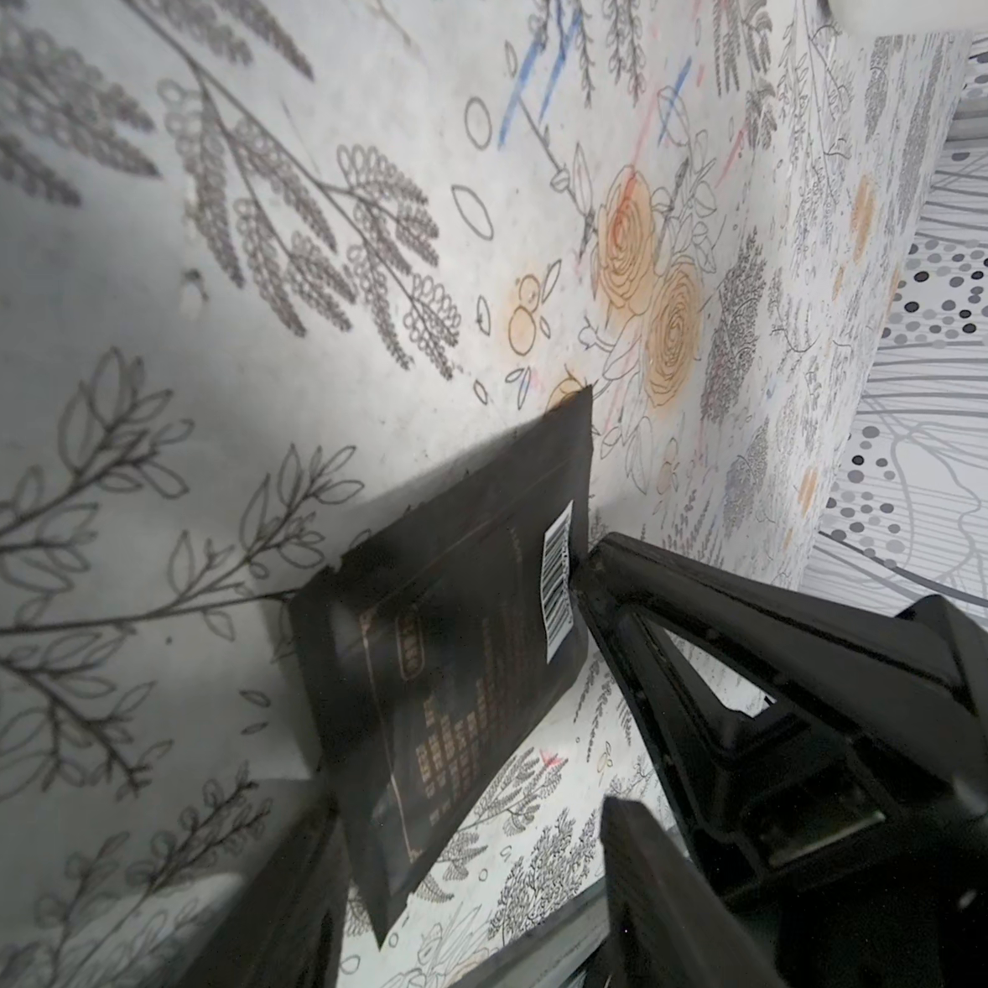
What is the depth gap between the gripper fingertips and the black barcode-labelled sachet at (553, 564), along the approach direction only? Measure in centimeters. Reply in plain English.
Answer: In the pointing direction, the distance still to close between the jaws and the black barcode-labelled sachet at (553, 564) is 5.1 cm.
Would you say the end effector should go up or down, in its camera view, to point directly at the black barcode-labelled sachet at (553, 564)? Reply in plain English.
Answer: Pointing the TCP at the black barcode-labelled sachet at (553, 564) means moving it in the image up.
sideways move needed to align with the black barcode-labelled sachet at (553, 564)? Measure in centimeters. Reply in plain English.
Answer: The left-right offset of the black barcode-labelled sachet at (553, 564) with respect to the end effector is 2.1 cm to the right.
